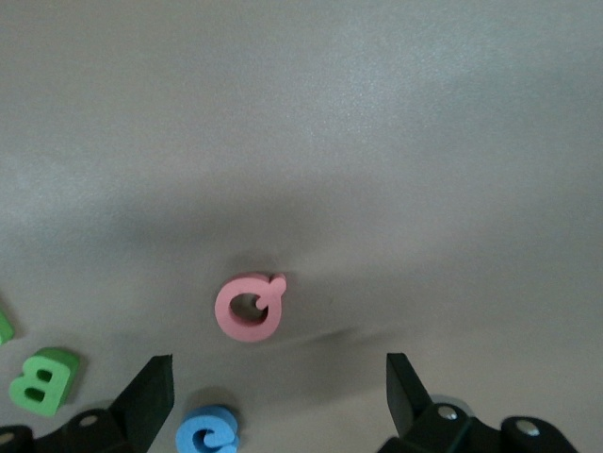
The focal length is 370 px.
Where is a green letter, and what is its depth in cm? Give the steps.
Position in the image: (40, 391)
Endpoints: (30, 411), (55, 348)
Span in pixels = √((55 − 30)² + (411 − 348)²) = 68 px
Physical span ≈ 3.3 cm
Depth = focal length × physical span / span in pixels = 370 × 3.3 / 68 = 18.0 cm
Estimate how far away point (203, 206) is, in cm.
17.2
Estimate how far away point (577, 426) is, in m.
0.201
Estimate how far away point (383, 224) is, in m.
0.176
